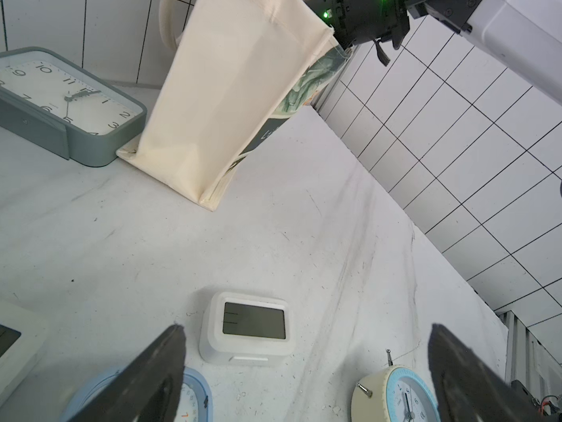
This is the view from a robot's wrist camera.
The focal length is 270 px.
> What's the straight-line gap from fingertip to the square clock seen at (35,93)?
0.37 meters
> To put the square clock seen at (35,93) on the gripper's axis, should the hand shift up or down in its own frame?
up
